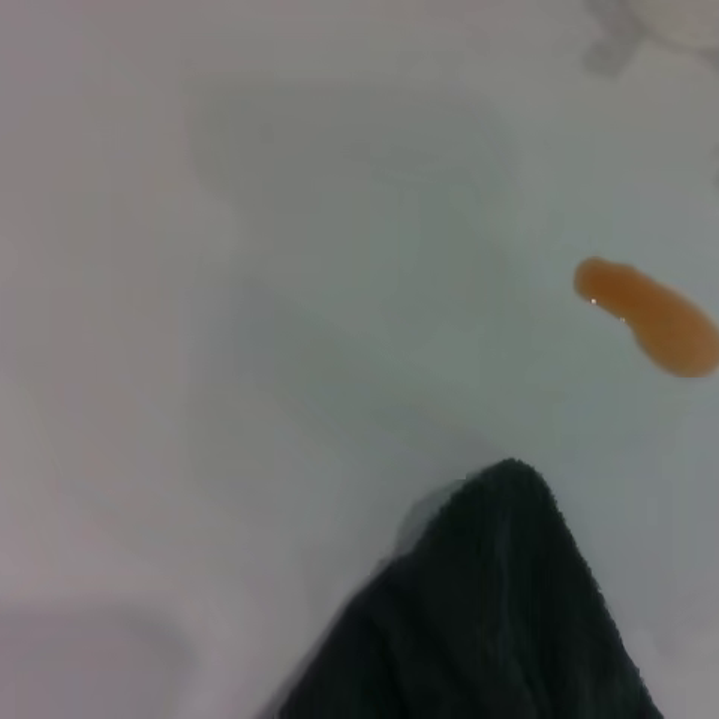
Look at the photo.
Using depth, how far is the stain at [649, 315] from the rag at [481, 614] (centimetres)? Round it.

Approximately 13cm.

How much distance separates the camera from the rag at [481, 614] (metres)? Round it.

Close to 0.22m.

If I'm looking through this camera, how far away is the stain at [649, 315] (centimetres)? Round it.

Around 31cm.

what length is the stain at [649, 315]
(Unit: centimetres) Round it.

It's 6cm long.

